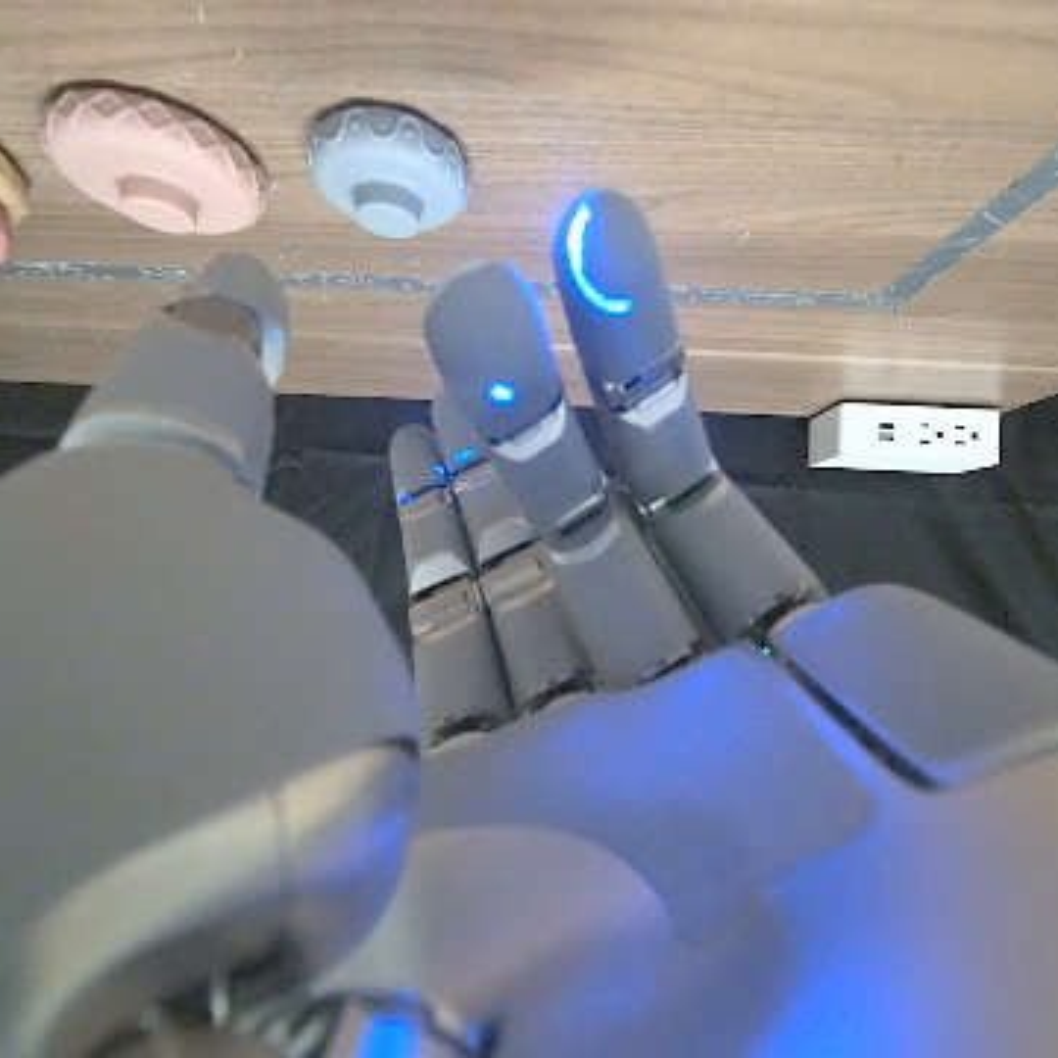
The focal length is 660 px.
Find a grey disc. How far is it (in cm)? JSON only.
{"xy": [389, 168], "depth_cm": 23.8}
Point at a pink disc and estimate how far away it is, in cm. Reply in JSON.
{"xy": [151, 157], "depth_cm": 23.7}
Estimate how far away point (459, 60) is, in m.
0.209
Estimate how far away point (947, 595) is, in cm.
62.0
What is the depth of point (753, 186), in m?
0.269
